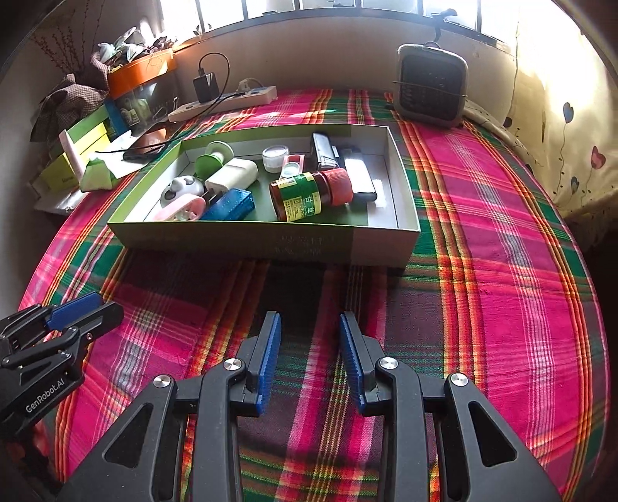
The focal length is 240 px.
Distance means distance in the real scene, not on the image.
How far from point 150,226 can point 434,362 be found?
0.202 metres

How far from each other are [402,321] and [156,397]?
124 mm

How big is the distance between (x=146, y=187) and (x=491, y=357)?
1.041 feet

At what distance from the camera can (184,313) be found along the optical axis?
137 millimetres

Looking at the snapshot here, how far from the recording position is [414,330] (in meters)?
0.120

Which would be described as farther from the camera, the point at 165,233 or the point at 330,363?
the point at 165,233

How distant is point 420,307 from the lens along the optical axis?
128 millimetres

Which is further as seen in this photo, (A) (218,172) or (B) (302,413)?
(A) (218,172)

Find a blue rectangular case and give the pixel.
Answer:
(231, 204)

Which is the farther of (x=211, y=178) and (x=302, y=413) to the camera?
(x=211, y=178)

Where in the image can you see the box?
(270, 239)

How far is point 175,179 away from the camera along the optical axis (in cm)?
18.6

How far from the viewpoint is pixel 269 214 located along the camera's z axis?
181 millimetres

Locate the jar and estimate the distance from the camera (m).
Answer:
(309, 195), 0.154 m

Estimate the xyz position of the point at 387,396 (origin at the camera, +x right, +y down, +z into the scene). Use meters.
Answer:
(0.026, 0.045, 0.065)

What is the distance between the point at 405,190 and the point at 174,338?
180 millimetres

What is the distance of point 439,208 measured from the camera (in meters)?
0.175

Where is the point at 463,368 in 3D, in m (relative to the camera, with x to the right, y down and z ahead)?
(0.087, 0.061, 0.101)

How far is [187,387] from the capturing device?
0.217 feet

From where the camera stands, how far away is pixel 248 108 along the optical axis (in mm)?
387
